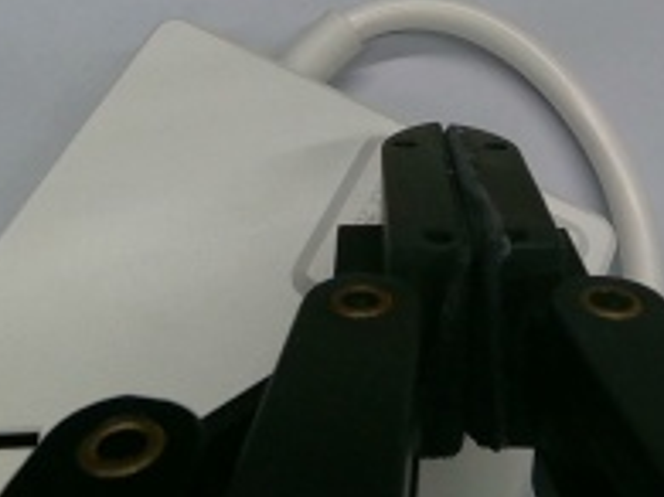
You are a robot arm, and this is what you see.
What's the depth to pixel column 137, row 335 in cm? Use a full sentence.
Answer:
The distance between the lens and pixel column 137, row 335 is 11.2 cm.
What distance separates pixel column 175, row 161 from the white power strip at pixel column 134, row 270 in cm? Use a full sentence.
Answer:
Measured in 3D, the distance from pixel column 175, row 161 to the white power strip at pixel column 134, row 270 is 1.9 cm.
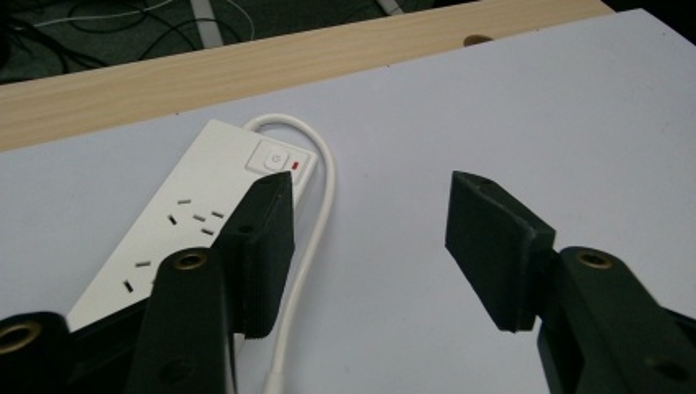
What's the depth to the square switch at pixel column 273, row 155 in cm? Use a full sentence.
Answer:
The distance between the lens and the square switch at pixel column 273, row 155 is 24.8 cm.
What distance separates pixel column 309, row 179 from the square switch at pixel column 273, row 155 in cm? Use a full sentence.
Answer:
Measured in 3D, the distance from pixel column 309, row 179 to the square switch at pixel column 273, row 155 is 3.0 cm.
